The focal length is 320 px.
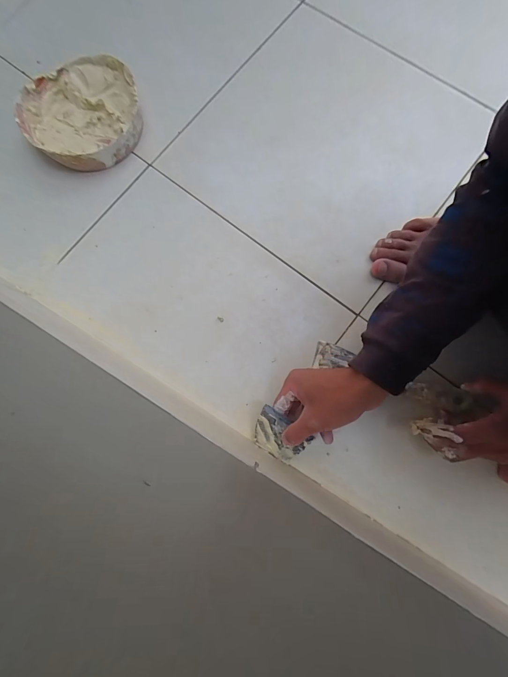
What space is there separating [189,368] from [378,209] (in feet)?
1.214

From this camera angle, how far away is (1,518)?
0.336 m

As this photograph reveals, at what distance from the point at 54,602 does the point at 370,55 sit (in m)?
0.871

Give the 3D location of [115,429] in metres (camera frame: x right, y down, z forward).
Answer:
(-0.171, 0.113, 0.390)

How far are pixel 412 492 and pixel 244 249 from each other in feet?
1.327

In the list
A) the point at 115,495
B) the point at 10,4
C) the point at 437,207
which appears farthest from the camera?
the point at 10,4

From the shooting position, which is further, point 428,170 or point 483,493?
point 428,170

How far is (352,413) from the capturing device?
0.324 meters

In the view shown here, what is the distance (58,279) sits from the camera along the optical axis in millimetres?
481

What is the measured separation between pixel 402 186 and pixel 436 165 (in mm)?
65

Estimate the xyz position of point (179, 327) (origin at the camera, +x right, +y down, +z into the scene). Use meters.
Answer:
(-0.107, -0.016, 0.456)

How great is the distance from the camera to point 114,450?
1.264 ft

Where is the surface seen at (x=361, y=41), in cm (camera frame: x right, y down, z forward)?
(18.5, -51.3, 54.6)

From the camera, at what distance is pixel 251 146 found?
501mm

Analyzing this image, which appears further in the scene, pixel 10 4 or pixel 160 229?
pixel 10 4

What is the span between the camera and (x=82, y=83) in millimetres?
505

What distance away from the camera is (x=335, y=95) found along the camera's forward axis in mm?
522

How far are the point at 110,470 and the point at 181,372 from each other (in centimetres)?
14.7

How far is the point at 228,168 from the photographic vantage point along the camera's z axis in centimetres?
49.0

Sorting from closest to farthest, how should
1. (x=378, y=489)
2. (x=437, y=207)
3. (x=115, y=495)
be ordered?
1. (x=115, y=495)
2. (x=378, y=489)
3. (x=437, y=207)

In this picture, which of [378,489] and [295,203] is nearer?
[378,489]

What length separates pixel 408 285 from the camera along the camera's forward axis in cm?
31.4

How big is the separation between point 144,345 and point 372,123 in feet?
1.654
